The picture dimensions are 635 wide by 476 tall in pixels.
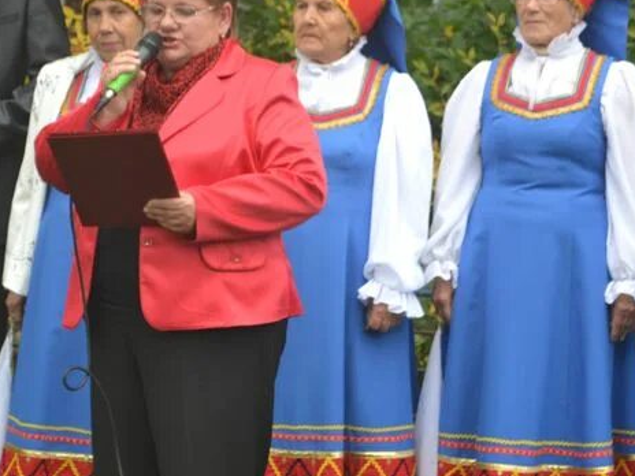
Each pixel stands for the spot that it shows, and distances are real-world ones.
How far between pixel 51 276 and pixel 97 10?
0.90 metres

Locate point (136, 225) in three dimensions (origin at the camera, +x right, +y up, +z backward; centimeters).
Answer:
(-42, 3, -473)

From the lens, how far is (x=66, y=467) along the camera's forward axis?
664 cm

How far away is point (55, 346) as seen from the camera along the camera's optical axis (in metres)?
6.62

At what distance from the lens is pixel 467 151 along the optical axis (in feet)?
21.8

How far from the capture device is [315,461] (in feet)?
21.5

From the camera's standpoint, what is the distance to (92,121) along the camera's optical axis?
4889 mm

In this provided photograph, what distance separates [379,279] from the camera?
256 inches

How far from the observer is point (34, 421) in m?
6.64

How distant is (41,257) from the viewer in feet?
21.8

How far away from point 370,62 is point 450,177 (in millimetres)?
503

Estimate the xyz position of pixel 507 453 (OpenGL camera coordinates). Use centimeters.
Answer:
(59, -68, -640)

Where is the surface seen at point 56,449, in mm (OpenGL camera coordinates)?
(-848, -687, -6640)

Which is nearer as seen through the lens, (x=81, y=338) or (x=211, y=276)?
(x=211, y=276)

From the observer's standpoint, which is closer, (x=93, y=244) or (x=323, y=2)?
(x=93, y=244)

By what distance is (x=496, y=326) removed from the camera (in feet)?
21.3

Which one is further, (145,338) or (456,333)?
(456,333)

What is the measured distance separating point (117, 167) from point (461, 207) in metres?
2.25

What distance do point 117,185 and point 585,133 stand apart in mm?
2243

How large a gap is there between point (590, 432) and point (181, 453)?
6.18 feet

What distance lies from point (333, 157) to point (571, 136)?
30.6 inches
